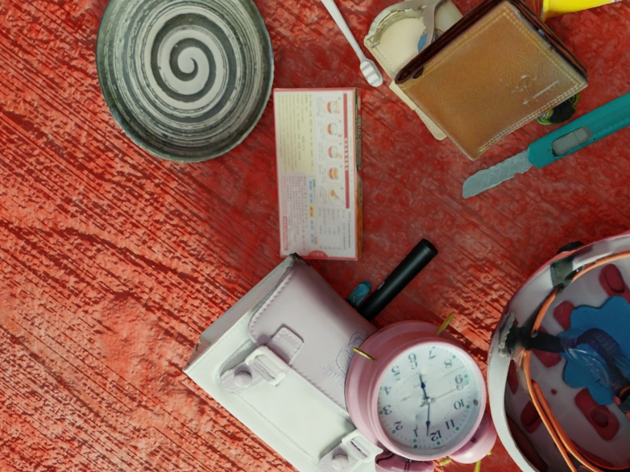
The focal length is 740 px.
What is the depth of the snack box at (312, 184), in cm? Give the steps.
Edge pixels: (316, 88), (318, 258)
True size ~ 15.7 cm
Apparent size = sqrt((318 - 316)**2 + (258 - 88)**2) = 170 px
Distance = focal length * true size / apparent size = 740 * 15.7 / 170 = 68.3 cm
